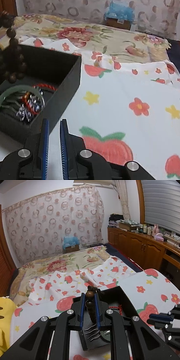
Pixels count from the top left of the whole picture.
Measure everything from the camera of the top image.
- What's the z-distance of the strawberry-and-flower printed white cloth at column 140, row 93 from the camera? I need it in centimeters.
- 25.0 centimeters
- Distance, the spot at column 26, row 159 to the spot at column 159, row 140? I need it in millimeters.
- 179 millimeters
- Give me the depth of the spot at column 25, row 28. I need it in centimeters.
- 103.7 centimeters
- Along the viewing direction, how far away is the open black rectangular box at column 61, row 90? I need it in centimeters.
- 16.8 centimeters
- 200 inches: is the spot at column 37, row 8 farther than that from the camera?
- nope
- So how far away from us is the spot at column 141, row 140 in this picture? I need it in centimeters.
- 18.6 centimeters
